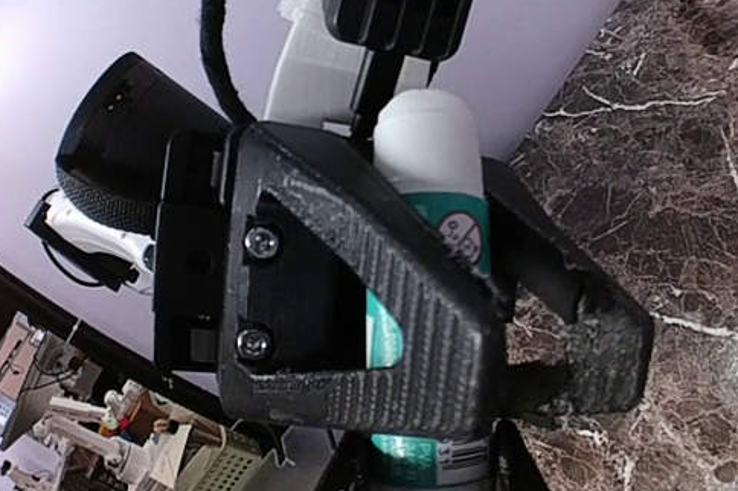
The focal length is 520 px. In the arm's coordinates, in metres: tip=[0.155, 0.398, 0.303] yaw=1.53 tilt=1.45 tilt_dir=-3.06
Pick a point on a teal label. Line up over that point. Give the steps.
Teal label: pixel (406, 459)
Where the gripper would land: (430, 443)
Error right in the image: about 0.006 m (measured parallel to the ground, though from here the point appears left of the landing spot)
Error up in the image: about -0.010 m
Image right, in the arm's axes = (cos(yaw), sin(yaw)) = (cos(1.53), sin(1.53)) = (0.041, 0.999)
Image up, in the arm's axes = (-sin(yaw), cos(yaw)) = (-0.999, 0.041)
Move = error right * image right + error up * image up = 0.006 * (0.041, 0.999) + (-0.010) * (-0.999, 0.041) = (0.010, 0.006) m
New position = tip + move = (0.155, 0.398) + (0.010, 0.006) = (0.165, 0.404) m
Length of the move = sqrt(0.010^2 + 0.006^2) = 0.012 m
Lined up already (within 0.02 m)? 0.012 < 0.02, so yes
